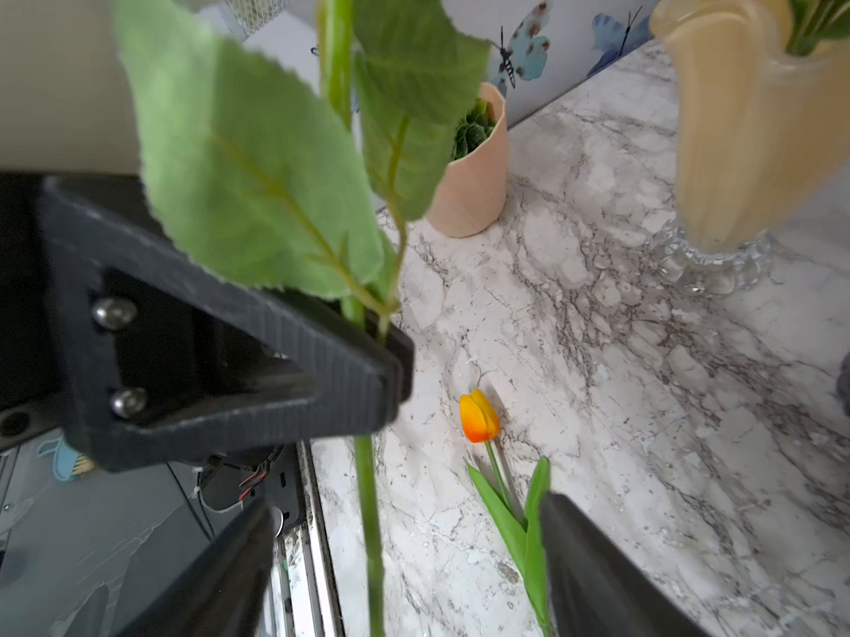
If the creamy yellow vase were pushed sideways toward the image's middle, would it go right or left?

left

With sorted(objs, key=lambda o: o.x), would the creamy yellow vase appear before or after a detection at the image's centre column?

after

